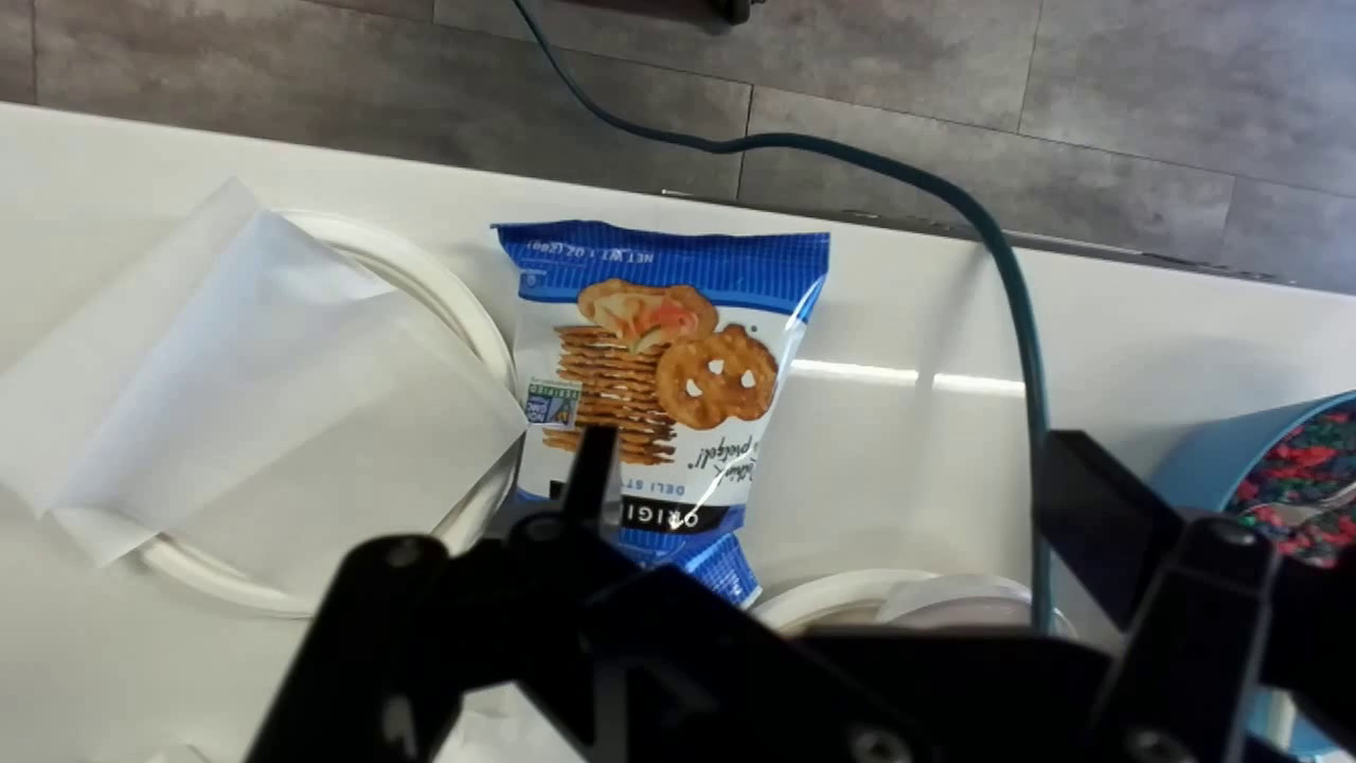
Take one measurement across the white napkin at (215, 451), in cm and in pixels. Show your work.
Physical span ≈ 14.1 cm
Edge pixels: (105, 562), (385, 282)
Span in the image = √((385 − 105)² + (562 − 282)²) = 396 px
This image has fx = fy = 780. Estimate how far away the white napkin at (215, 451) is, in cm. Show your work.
Distance from the camera = focal length × physical span ÷ span in the image = 780 × 14.1 ÷ 396 = 27.8 cm
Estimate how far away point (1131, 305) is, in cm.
37.0
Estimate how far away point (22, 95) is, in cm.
97.7
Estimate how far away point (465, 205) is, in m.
0.301
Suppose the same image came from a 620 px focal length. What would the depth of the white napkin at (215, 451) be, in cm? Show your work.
Distance from the camera = focal length × physical span ÷ span in the image = 620 × 14.1 ÷ 396 = 22.1 cm
